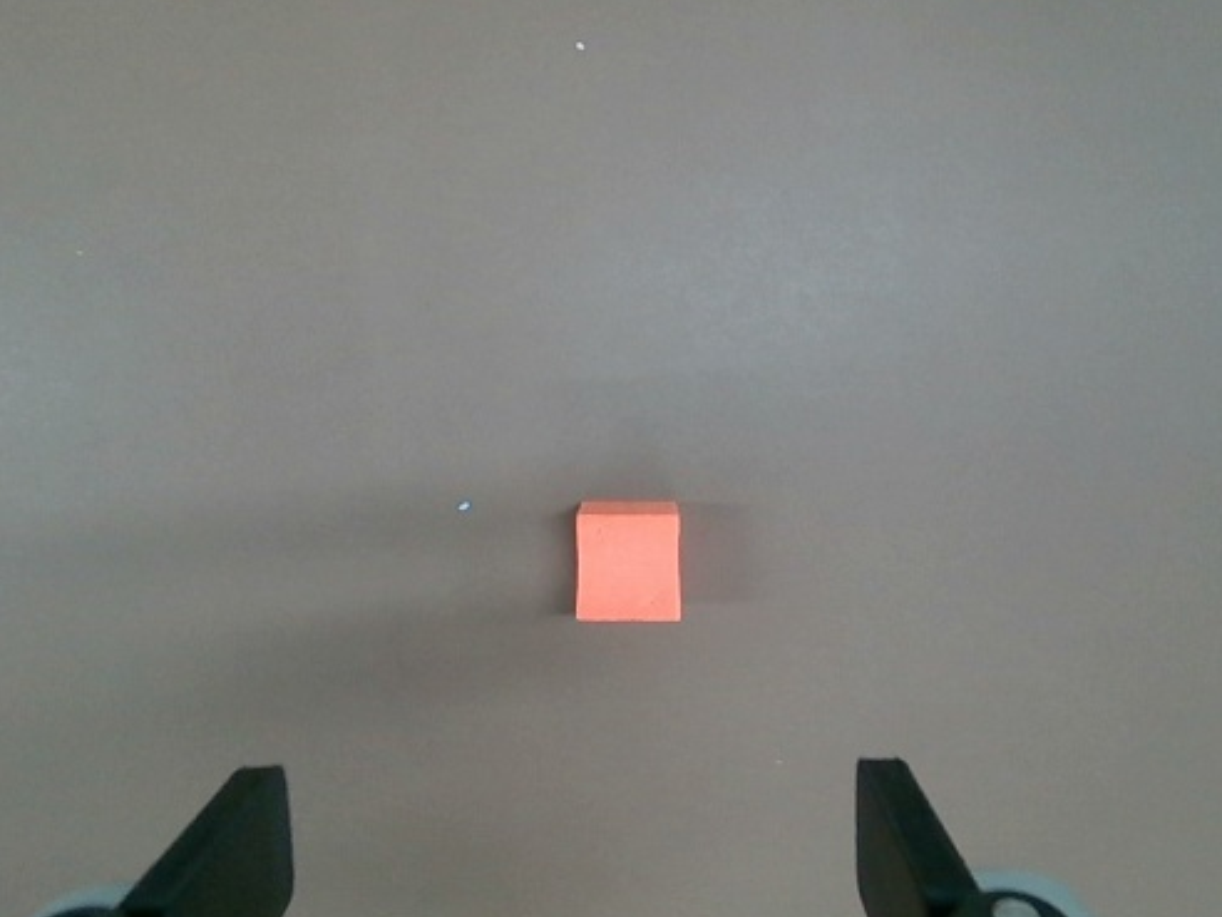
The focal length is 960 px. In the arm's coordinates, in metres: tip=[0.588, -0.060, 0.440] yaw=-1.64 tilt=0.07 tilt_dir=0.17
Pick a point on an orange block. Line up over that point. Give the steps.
Orange block: pixel (627, 538)
Spot straight below the gripper: (626, 491)
Gap right in the picture ≈ 0.001 m
Gap up in the picture ≈ -0.021 m
Picture right, in the arm's axes = (cos(yaw), sin(yaw)) = (cos(-1.64), sin(-1.64)) = (-0.069, -0.998)
Picture up, in the arm's axes = (-sin(yaw), cos(yaw)) = (0.998, -0.069)
Move = gap right * picture right + gap up * picture up = 0.001 * (-0.069, -0.998) + (-0.021) * (0.998, -0.069) = (-0.021, 0.000) m
Goal = tip + move = (0.588, -0.060) + (-0.021, 0.000) = (0.567, -0.060) m
Length of the move = sqrt((-0.021)^2 + 0.000^2) = 0.021 m
Lined up before the move (within 0.02 m)? 0.021 >= 0.02, so no
